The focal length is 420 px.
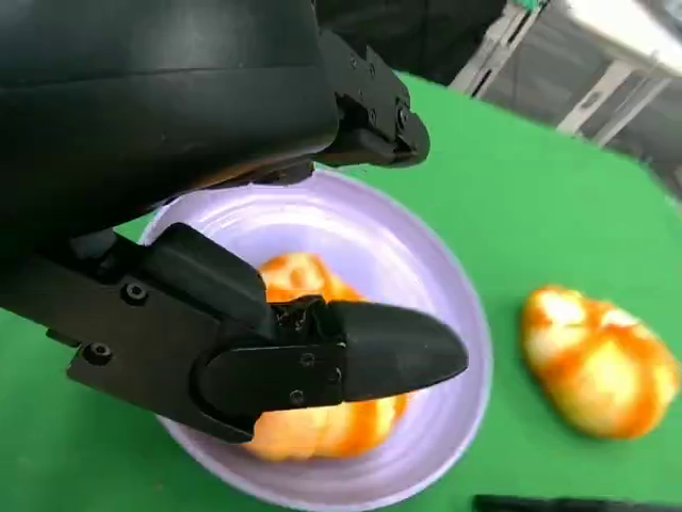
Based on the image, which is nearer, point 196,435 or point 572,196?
point 196,435

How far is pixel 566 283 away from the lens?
1.168 ft

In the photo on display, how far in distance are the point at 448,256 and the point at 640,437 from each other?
0.179m

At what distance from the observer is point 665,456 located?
0.277 metres

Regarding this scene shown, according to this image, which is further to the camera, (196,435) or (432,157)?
(432,157)

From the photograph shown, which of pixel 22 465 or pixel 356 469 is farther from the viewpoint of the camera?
pixel 356 469

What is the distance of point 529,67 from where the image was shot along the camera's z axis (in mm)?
3053

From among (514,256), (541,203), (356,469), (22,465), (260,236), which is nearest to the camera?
(22,465)

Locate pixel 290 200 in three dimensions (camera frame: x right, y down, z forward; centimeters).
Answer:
(-3.7, -3.9, 28.0)

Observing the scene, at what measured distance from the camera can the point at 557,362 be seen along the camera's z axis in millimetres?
258

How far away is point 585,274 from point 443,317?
0.187 m

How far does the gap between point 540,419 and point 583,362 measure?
45mm

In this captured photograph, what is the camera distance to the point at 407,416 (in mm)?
220

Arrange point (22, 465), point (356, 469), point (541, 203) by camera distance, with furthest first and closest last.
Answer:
point (541, 203)
point (356, 469)
point (22, 465)

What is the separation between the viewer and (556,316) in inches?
10.72

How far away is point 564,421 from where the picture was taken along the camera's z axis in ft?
0.865

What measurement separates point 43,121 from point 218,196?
20.5 cm

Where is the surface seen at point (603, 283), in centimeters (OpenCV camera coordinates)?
(23.3, 2.3, 37.7)

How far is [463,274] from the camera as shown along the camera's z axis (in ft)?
0.892

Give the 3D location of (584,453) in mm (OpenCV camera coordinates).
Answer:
(145, 120, 254)

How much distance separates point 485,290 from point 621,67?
1.100m

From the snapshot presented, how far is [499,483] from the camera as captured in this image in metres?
0.222
